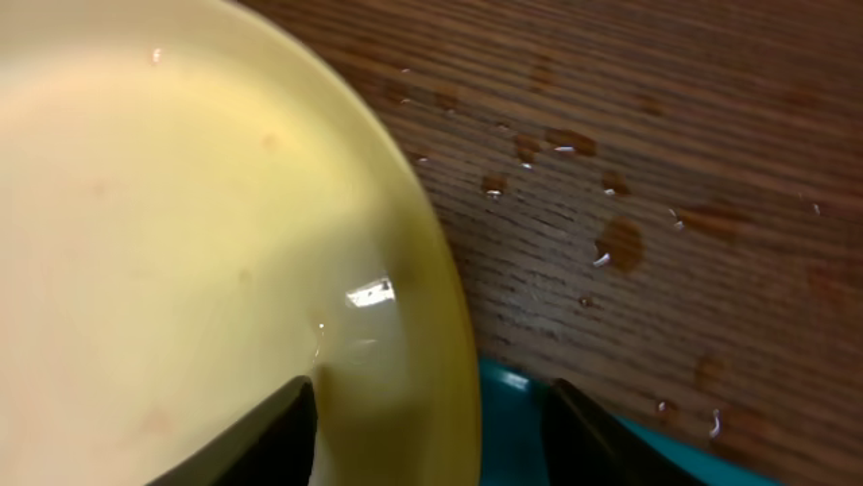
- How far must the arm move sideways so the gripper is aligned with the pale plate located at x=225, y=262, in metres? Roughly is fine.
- 0.05 metres left
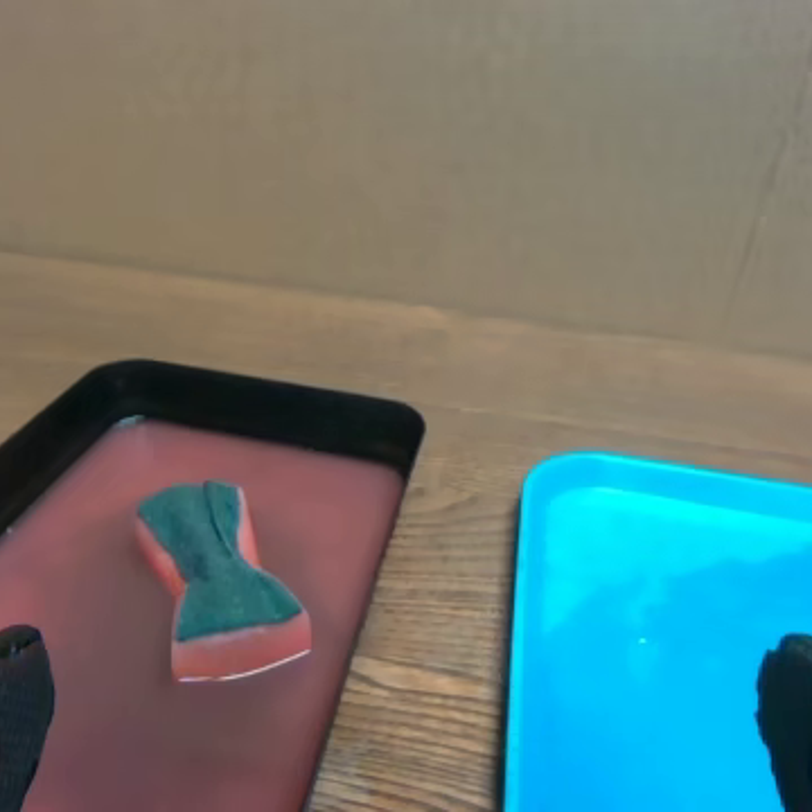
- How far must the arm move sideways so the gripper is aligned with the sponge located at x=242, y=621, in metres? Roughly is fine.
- 0.06 metres left
